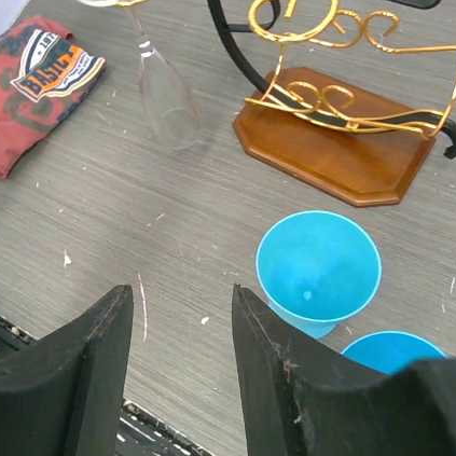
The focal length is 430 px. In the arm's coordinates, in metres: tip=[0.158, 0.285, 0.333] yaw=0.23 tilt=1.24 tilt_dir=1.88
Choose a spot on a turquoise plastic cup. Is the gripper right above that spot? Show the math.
Turquoise plastic cup: at (318, 266)
Going straight down, the gripper lands at: (251, 368)
Error right in the picture ~ 0.070 m
Error up in the picture ~ 0.080 m
Picture right, in the arm's axes = (cos(yaw), sin(yaw)) = (cos(0.23), sin(0.23)) = (0.974, 0.228)
Picture up, in the arm's axes = (-sin(yaw), cos(yaw)) = (-0.228, 0.974)
Move = error right * picture right + error up * picture up = 0.070 * (0.974, 0.228) + 0.080 * (-0.228, 0.974) = (0.050, 0.094) m
New position = tip + move = (0.158, 0.285) + (0.050, 0.094) = (0.208, 0.379) m
Length of the move = sqrt(0.050**2 + 0.094**2) = 0.106 m
Lined up (within 0.02 m)? 0.106 >= 0.02, so no
